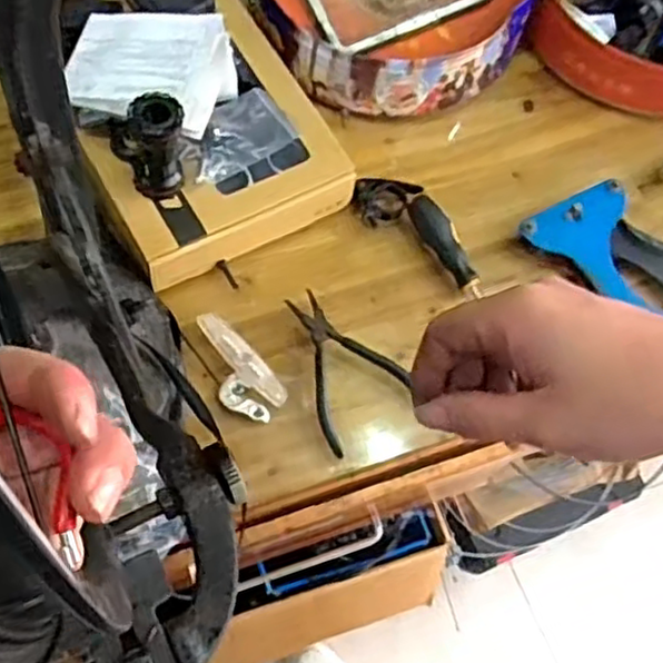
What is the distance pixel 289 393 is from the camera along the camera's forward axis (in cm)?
70.7

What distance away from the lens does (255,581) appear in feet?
2.857

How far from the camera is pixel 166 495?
1.032 feet

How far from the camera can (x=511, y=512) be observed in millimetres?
1135

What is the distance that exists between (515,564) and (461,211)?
0.947 meters

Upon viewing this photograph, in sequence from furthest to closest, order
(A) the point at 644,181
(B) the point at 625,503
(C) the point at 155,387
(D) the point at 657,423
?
(B) the point at 625,503
(A) the point at 644,181
(C) the point at 155,387
(D) the point at 657,423

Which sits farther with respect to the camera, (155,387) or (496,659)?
(496,659)

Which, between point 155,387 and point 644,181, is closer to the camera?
point 155,387

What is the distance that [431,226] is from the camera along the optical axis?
796 millimetres

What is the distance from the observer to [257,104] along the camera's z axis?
0.768 metres

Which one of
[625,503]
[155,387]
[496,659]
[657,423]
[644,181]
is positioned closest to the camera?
[657,423]

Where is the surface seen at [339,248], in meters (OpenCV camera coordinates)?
(0.006, -0.082, 0.800)

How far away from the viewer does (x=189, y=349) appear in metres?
0.720

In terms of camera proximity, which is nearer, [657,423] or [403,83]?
[657,423]

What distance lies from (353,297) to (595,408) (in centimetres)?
47.9

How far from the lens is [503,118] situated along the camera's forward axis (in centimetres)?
89.2

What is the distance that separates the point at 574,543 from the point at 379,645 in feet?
1.511

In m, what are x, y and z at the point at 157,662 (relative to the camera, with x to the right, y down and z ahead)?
(-0.067, 0.128, 0.284)

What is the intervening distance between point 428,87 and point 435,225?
0.476ft

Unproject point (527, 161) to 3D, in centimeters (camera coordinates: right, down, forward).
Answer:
(20.2, -17.6, 86.3)

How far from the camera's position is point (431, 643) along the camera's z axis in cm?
126.6

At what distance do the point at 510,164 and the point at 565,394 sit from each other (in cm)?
58.3

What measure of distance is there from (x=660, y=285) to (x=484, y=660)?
28.27 inches
